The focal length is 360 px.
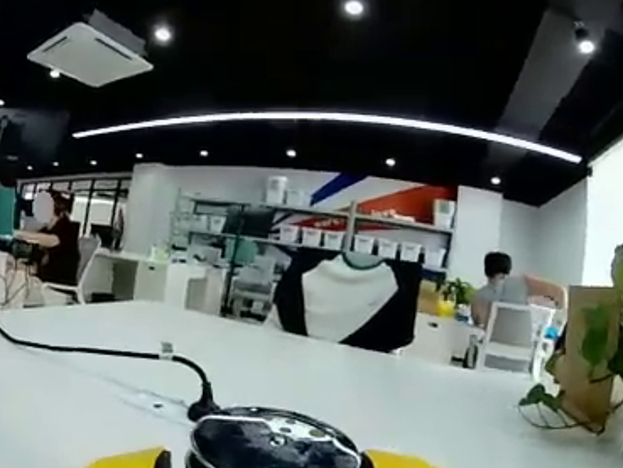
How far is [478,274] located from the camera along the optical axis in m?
4.48

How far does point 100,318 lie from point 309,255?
683 millimetres

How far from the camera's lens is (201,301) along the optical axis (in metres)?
3.68

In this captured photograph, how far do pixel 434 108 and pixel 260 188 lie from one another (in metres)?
2.95

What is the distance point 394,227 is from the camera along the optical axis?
16.184ft

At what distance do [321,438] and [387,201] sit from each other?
5191 millimetres

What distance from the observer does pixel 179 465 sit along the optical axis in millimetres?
226

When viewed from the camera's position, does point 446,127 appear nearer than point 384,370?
No

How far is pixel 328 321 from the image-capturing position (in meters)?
1.00

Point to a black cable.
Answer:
[92,350]

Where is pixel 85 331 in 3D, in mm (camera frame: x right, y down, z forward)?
(-402, 164, 527)

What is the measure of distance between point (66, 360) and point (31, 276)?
1908mm

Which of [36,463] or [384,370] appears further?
[384,370]

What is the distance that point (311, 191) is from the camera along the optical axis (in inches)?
214.07

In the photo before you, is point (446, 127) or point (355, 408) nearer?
point (355, 408)

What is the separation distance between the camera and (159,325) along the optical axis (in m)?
0.72

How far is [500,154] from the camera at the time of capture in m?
4.26

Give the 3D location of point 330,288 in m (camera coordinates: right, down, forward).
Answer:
(0.057, 0.161, 1.067)
